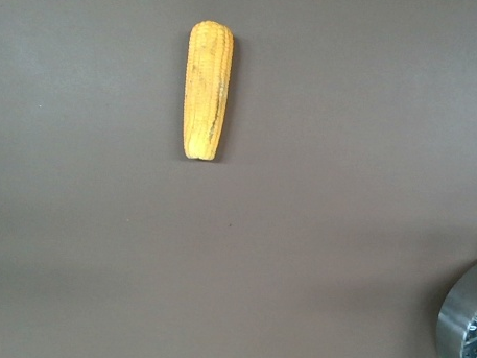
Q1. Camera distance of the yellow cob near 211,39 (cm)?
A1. Roughly 44.5 centimeters.

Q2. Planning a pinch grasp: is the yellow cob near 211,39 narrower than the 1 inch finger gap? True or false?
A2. False

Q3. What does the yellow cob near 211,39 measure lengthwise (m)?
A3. 0.151 meters.

